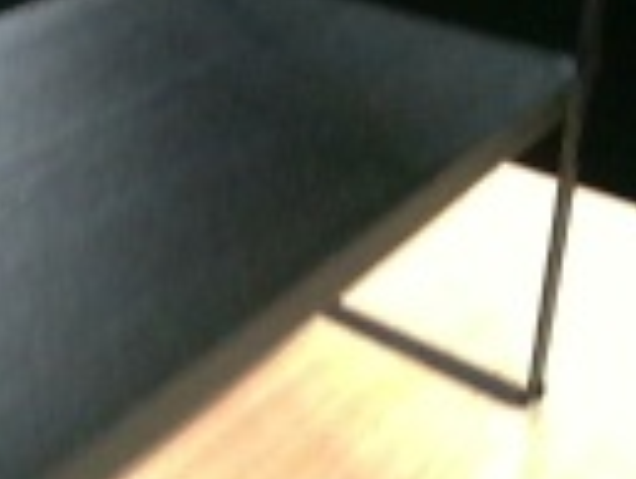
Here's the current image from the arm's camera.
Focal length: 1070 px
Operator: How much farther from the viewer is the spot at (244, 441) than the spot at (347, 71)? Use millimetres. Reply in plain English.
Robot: 86 mm, approximately.
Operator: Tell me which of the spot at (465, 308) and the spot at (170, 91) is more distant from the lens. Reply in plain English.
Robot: The spot at (465, 308) is deeper.
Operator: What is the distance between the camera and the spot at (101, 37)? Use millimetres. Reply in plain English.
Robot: 356 mm.
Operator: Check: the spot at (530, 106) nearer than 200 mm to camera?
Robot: no
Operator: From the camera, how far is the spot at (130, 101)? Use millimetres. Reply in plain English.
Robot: It's 319 mm away.
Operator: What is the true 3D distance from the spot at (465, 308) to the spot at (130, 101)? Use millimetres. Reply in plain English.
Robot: Approximately 255 mm.
